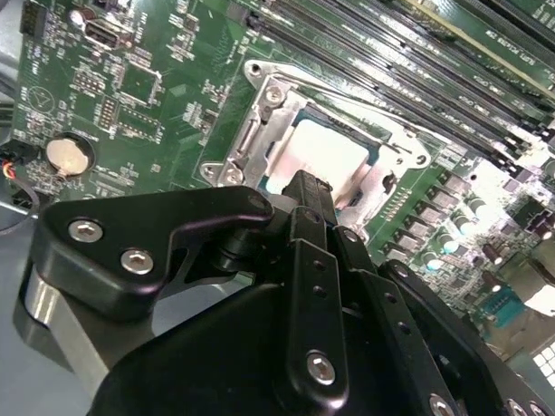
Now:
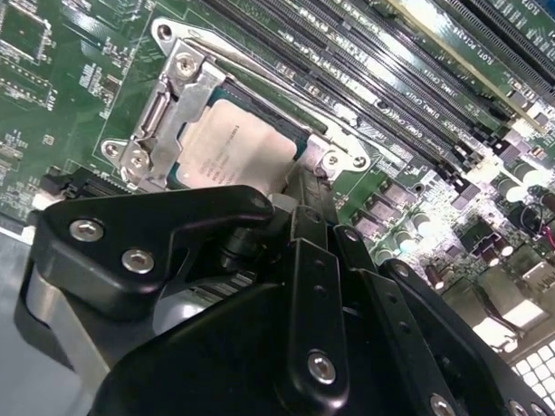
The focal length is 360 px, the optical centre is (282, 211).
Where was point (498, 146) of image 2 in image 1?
[545, 134]
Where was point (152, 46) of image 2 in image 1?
[243, 82]
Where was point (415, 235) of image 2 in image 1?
[472, 218]
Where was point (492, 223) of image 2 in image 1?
[541, 201]
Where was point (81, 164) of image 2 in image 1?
[182, 186]
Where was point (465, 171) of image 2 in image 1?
[516, 158]
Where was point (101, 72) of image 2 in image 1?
[201, 107]
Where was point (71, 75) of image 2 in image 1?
[177, 113]
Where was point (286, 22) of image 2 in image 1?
[356, 50]
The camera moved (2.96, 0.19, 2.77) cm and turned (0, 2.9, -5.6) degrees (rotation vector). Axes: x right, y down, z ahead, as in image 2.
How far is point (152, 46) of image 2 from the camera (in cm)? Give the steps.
Same point in image 1: (243, 82)
Lens distortion: small
Corrected for the turn = (243, 82) rotated by (0, -2.9, 5.6) degrees = (237, 77)
Parallax in x = 237 - 152 = 85 px
Pixels from centre = 237 - 282 = -45 px
Depth = (focal length * move right - pixels from centre * move ahead) / parallax = (360 * 2.96 - (-45) * 2.77) / 85 = (1065.6 - (-124.65)) / 85 = 1190.25 / 85 = 14.0 cm
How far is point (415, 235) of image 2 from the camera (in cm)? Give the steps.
Same point in image 1: (472, 218)
Lens distortion: small
Corrected for the turn = (472, 218) rotated by (0, -2.9, 5.6) degrees = (448, 235)
Parallax in x = 448 - 415 = 33 px
Pixels from centre = 448 - 282 = 166 px
Depth = (focal length * move right - pixels from centre * move ahead) / parallax = (360 * 2.96 - 166 * 2.77) / 33 = (1065.6 - 459.82) / 33 = 605.78 / 33 = 18.4 cm
